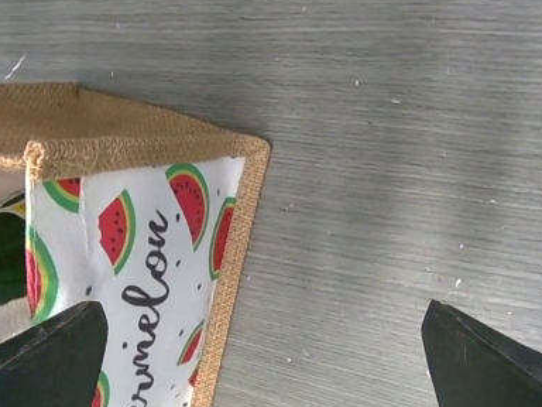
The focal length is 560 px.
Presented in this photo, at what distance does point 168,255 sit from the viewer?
0.247m

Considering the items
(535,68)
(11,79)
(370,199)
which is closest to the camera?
(535,68)

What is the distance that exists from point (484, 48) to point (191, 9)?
15.6 centimetres

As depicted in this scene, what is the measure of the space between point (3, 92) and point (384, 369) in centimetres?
24.8

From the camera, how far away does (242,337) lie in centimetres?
31.9

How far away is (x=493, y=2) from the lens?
246mm

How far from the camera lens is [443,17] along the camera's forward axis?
10.05 inches

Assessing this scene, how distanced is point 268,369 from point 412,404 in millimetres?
83

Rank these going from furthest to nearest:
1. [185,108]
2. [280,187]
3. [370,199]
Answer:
[185,108] → [280,187] → [370,199]

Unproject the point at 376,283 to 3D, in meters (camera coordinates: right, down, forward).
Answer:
(0.054, 0.041, 0.281)

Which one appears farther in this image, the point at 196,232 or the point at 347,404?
the point at 347,404

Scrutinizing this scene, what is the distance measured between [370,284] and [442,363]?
0.150 metres

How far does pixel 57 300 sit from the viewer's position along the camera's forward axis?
0.187 m

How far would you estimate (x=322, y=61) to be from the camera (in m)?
0.282

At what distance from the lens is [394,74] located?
0.267 meters

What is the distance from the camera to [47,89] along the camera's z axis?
0.320 metres

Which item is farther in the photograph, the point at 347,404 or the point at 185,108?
the point at 185,108

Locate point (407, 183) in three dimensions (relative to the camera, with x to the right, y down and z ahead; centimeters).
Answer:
(6.6, -1.0, 26.9)

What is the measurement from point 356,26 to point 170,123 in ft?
0.364

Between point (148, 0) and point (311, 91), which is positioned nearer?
point (311, 91)

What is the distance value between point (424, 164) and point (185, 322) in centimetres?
14.0

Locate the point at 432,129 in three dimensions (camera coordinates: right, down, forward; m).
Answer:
(0.075, -0.034, 0.262)

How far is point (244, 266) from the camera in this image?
0.314 meters
